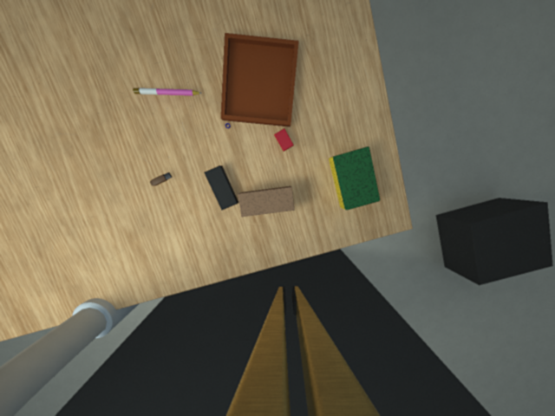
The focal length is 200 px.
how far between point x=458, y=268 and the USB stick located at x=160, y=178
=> 1607 mm
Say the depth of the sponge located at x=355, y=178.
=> 403 mm
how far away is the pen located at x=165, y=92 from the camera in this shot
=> 401 mm
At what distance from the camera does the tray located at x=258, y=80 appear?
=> 406 mm
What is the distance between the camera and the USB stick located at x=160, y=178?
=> 427 mm
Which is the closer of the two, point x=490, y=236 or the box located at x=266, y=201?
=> the box located at x=266, y=201
